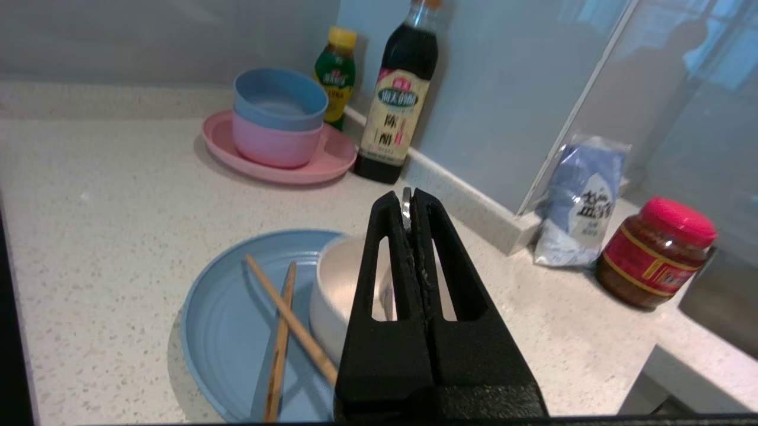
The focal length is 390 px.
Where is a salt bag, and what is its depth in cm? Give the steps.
Location: (583, 190)
Endpoints: (564, 266), (597, 136)
Apparent size = √((597 - 564)² + (266 - 136)²) = 134 px
True size ≈ 16.0 cm
Depth = focal length · true size / apparent size = 390 · 16.0 / 134 = 46.6 cm
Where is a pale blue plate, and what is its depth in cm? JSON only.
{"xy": [230, 320], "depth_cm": 27.2}
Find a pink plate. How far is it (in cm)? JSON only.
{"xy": [333, 160], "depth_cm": 54.2}
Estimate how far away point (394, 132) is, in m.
0.509
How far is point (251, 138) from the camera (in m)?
0.459
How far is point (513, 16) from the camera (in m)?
0.427
